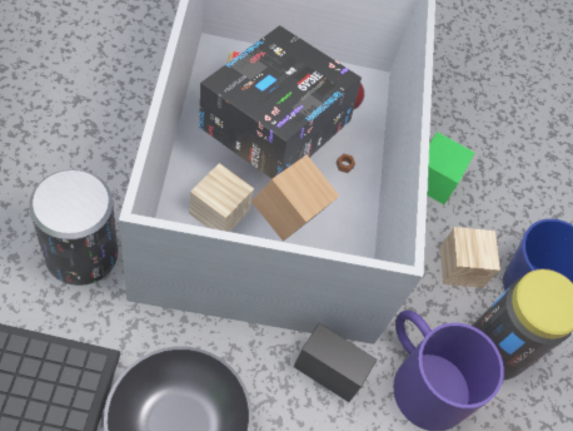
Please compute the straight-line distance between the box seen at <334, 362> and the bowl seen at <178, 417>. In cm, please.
About 15.8 cm.
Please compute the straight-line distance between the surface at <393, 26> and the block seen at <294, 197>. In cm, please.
About 32.0 cm.
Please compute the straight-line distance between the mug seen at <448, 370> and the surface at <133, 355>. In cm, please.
About 32.4 cm.
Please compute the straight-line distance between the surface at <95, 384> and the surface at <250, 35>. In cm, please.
About 47.3 cm.
